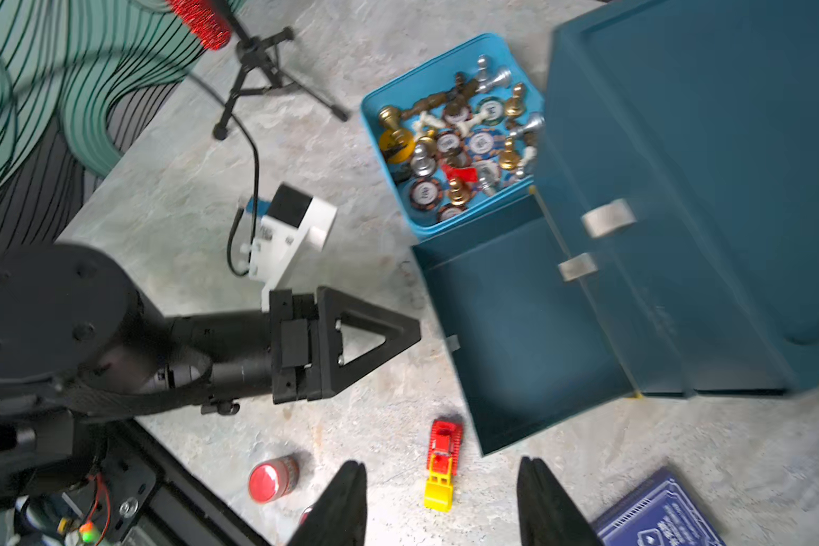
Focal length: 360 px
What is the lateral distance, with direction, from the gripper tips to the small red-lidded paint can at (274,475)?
Probably 150 millimetres left.
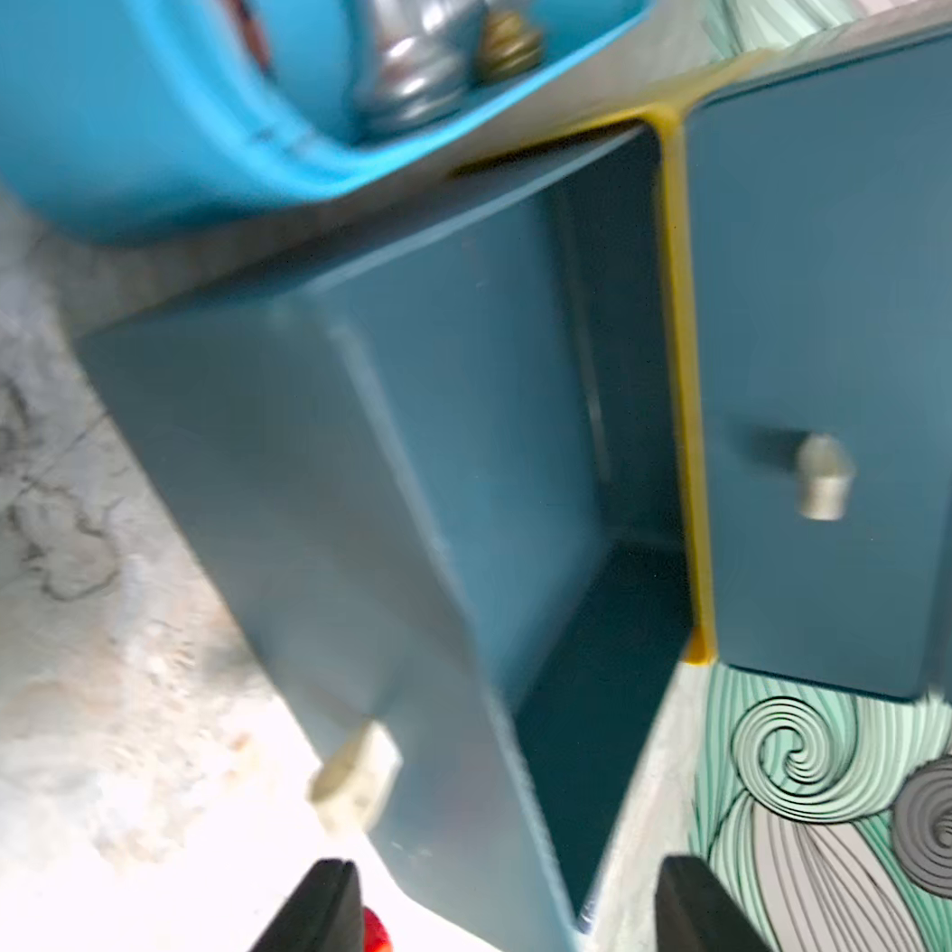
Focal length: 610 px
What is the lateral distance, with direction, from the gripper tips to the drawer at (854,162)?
Probably 80 millimetres right.
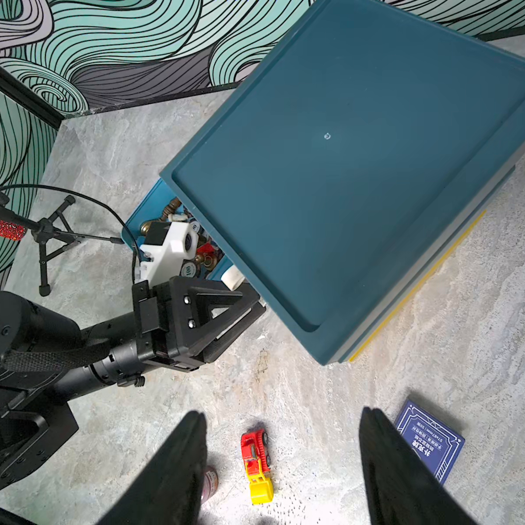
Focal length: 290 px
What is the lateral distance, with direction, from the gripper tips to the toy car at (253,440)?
Probably 27 millimetres left.
